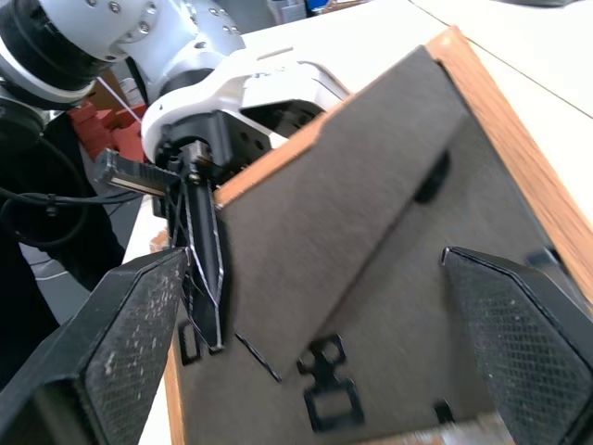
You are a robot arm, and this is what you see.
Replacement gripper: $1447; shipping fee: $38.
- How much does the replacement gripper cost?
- $1447
- What is the distance between the camera and the spot @ <371, 240> (cm)? Round it.
- It's roughly 11 centimetres from the lens.
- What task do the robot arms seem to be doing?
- They seem to be handling a dark sheet or flap on a wood-edged board.
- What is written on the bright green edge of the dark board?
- The edge is light brown wood, not green.
- How far do you reckon the surface at <354, 285> is from the surface at <487, 92> (cm)? Round it.
- Close to 7 centimetres.
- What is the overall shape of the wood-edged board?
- Rectangular
- How far is the surface at <296, 224> to the spot @ <371, 240> (cm)? Round it.
- Just about 3 centimetres.
